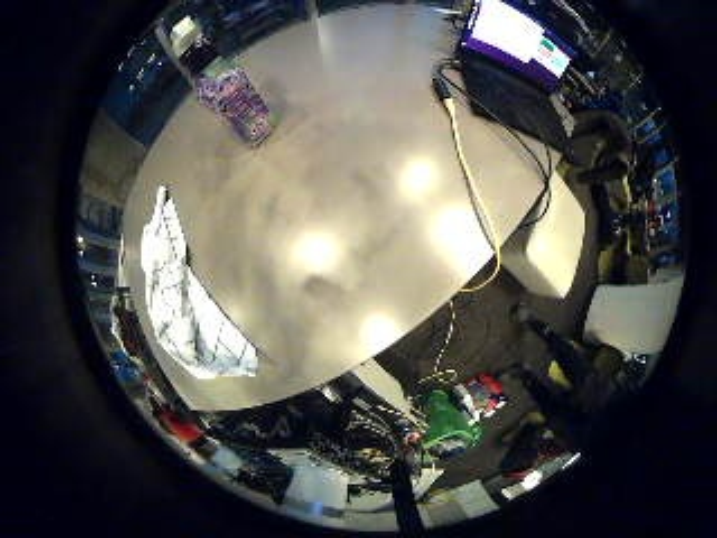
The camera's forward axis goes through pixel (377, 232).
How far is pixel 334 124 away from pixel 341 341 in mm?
319

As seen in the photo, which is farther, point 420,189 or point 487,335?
point 487,335

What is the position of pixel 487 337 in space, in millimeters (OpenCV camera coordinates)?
(674, 717, 827)

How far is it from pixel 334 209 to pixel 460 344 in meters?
1.087

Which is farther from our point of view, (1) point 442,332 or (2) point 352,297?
(1) point 442,332

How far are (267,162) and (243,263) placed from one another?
0.159 m

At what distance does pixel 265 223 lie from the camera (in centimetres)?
21.1

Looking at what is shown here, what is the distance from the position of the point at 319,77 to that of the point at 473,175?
14.07 inches

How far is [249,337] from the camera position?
7.06 inches

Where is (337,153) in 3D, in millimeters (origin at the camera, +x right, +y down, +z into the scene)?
(-65, -104, 233)

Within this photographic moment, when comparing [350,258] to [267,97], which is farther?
[267,97]

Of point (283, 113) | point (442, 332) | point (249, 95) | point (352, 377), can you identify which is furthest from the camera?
point (442, 332)

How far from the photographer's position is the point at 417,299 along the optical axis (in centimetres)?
20.2

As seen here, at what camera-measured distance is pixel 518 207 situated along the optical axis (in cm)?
23.1

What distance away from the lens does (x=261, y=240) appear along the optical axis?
20.7 centimetres

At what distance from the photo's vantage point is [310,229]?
0.213m

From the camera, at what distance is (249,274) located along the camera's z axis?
19.7 centimetres

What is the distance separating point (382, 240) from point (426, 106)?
0.818ft

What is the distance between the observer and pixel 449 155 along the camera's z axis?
0.241 metres

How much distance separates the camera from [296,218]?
0.214m

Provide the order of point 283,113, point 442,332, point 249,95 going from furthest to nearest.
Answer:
1. point 442,332
2. point 283,113
3. point 249,95

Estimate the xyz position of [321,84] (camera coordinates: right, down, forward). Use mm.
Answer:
(-118, -278, 260)

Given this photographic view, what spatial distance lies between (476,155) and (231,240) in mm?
412
